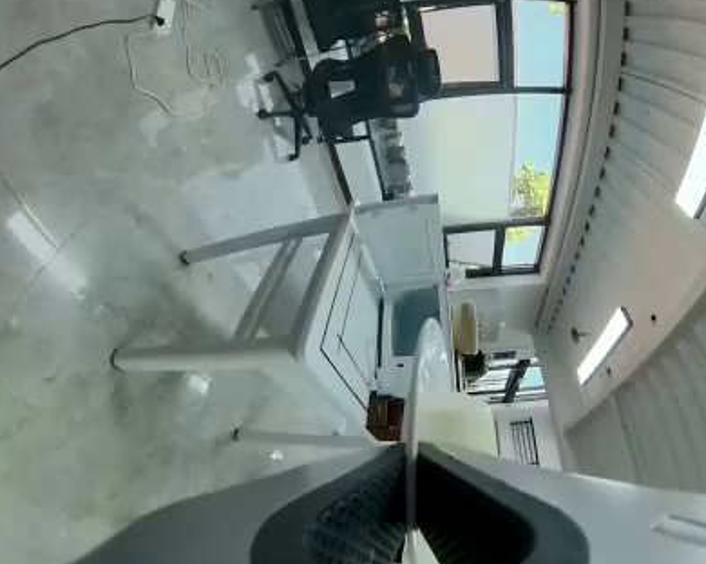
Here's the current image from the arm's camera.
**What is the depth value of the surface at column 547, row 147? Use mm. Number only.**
2480

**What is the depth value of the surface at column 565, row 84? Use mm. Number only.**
1972

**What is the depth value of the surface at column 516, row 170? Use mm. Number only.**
2763

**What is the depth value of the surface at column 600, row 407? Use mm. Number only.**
2080

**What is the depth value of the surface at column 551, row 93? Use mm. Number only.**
2069

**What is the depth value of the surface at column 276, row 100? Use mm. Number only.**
1841

